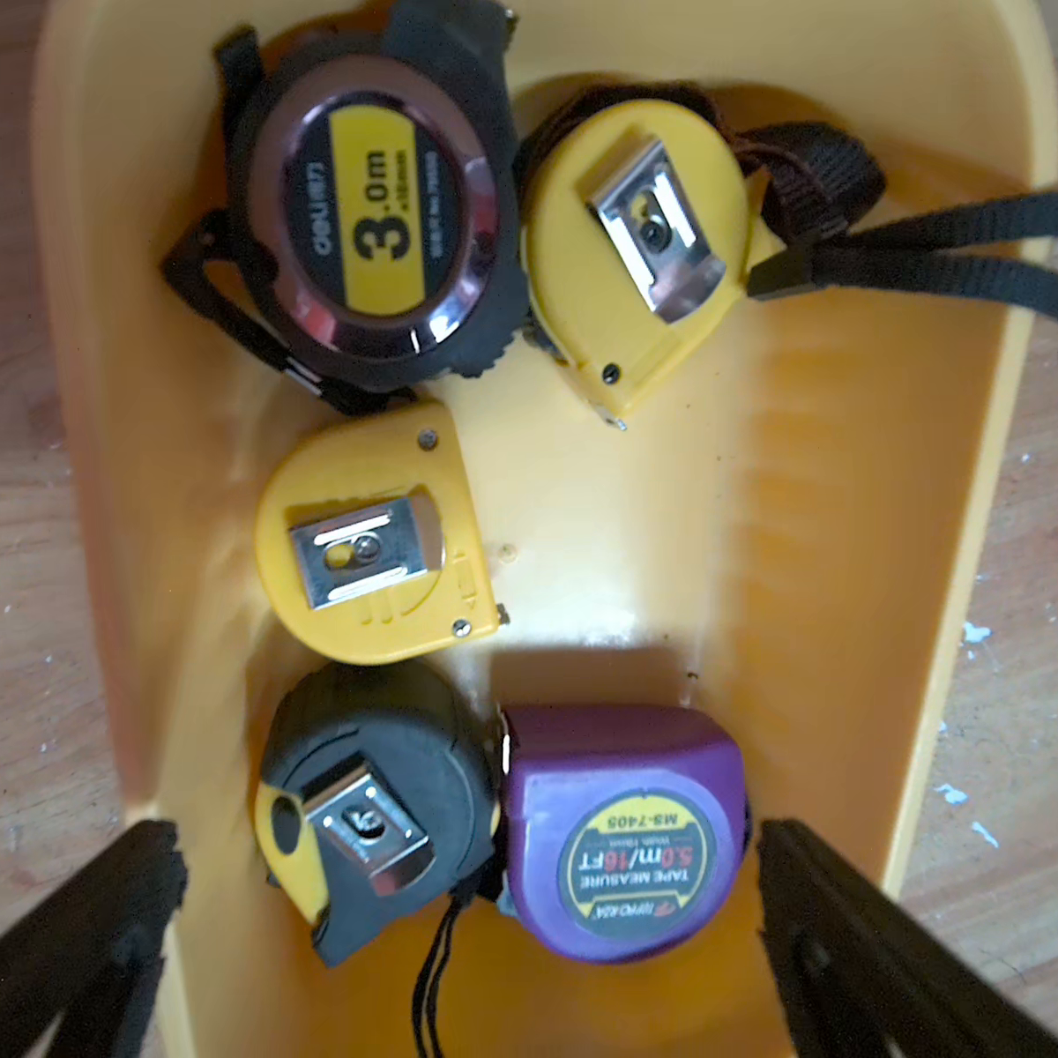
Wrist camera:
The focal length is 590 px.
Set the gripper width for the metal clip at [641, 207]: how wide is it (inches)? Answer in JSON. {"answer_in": 0.7}
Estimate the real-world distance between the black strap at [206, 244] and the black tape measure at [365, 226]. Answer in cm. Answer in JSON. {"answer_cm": 3.2}
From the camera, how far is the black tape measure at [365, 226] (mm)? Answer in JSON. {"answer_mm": 110}
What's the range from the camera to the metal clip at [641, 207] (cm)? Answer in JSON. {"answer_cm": 12.8}
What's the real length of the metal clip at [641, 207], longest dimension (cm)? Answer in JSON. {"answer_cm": 3.4}
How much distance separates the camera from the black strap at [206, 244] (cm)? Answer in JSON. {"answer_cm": 11.4}
